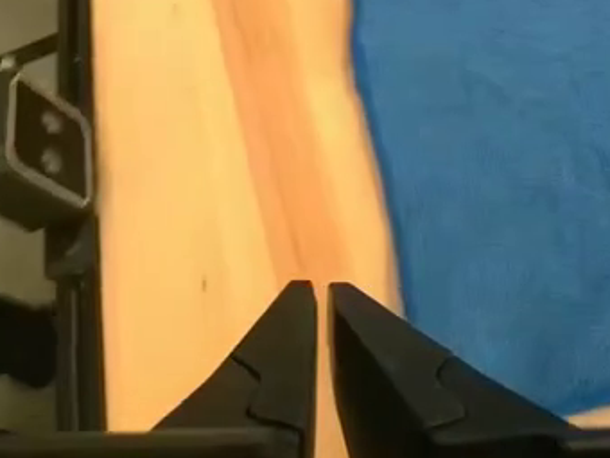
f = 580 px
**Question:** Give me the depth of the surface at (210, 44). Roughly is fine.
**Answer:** about 258 millimetres

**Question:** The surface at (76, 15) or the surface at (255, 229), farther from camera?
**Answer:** the surface at (76, 15)

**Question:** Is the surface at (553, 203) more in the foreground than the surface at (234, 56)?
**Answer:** yes

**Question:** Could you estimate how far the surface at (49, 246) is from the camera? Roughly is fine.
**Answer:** about 233 millimetres

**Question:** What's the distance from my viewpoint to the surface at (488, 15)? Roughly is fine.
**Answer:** about 225 millimetres

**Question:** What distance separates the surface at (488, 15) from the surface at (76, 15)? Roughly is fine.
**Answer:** about 200 millimetres

